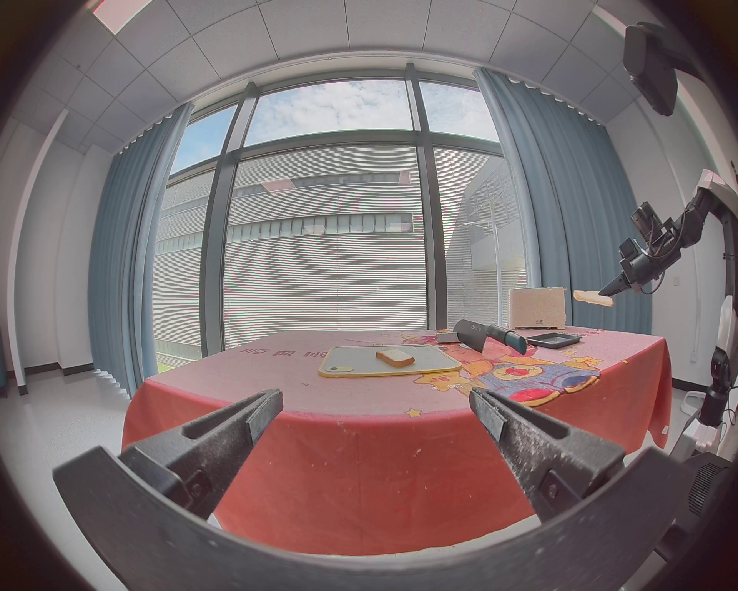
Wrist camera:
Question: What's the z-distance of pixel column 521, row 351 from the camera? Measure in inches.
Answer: 11.3 inches.

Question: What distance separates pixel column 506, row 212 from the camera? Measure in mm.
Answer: 1102 millimetres.

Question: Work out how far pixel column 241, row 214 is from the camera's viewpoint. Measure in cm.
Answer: 121.9 centimetres.

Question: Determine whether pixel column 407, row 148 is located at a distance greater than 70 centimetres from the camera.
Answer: Yes.

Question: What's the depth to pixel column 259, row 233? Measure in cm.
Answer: 121.1 centimetres.

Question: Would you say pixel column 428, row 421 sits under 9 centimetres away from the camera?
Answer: No.

